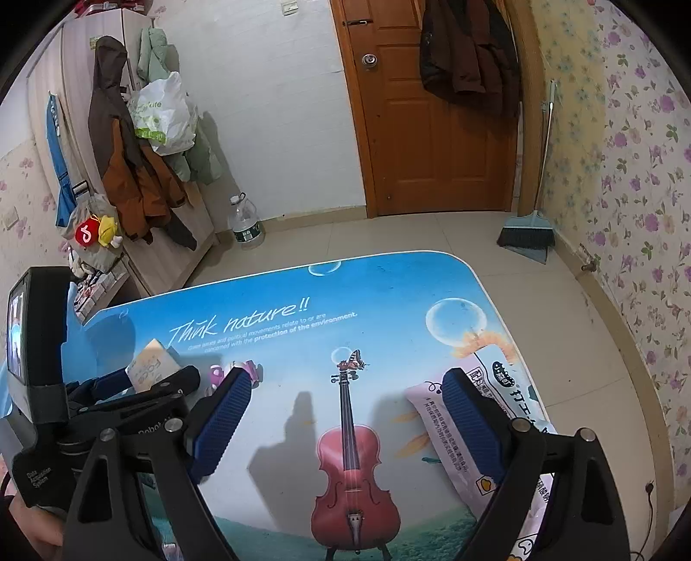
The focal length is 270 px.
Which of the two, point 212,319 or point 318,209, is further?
point 318,209

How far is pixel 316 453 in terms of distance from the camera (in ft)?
0.441

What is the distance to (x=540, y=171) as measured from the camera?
96.4cm

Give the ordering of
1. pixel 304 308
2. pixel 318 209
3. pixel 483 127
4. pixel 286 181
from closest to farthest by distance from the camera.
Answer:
pixel 304 308 → pixel 483 127 → pixel 286 181 → pixel 318 209

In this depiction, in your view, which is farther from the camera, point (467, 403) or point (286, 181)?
point (286, 181)

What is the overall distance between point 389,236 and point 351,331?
121.0 cm

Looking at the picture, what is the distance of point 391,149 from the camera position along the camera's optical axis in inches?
47.87

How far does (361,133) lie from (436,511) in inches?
56.10

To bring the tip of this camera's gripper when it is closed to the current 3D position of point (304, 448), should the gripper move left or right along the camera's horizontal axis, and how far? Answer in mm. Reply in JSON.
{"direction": "left", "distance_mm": 26}

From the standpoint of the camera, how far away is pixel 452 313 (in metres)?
0.199

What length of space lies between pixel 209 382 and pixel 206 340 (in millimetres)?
50

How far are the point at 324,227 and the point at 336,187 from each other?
24.6 centimetres

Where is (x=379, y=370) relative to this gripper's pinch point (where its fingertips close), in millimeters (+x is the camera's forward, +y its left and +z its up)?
(44, -21, -14)

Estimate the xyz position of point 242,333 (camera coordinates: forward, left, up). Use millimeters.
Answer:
(220, 93, -34)

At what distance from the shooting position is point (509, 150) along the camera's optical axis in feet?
3.656

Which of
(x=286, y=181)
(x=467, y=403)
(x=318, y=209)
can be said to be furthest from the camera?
(x=318, y=209)

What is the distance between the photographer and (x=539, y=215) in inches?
39.65

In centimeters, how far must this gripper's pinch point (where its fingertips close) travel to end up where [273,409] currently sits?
7.2

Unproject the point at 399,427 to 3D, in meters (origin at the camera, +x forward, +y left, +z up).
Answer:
(0.139, -0.031, -0.078)

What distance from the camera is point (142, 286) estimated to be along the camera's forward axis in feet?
3.106

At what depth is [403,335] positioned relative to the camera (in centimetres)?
19.3

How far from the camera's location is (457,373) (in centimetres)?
9.9

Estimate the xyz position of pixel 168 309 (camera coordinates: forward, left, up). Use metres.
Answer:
(0.269, 0.217, -0.017)

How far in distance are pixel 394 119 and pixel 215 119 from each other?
0.970 metres

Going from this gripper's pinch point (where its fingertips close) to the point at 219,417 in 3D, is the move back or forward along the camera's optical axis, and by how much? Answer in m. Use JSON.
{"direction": "back", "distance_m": 0.054}

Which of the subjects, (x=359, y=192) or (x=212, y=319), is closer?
(x=212, y=319)

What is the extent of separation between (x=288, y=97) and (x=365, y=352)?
1.382 metres
